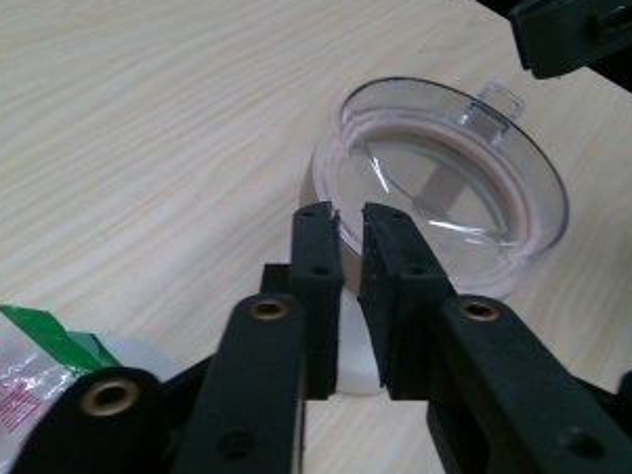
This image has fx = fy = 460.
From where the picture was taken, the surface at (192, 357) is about 19.2 centimeters away.
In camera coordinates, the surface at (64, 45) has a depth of 28.7 centimeters.
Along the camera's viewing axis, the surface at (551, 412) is 5.2 centimeters out.
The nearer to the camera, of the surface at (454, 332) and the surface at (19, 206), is the surface at (454, 332).
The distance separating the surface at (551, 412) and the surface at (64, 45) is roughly 33.1 centimeters.
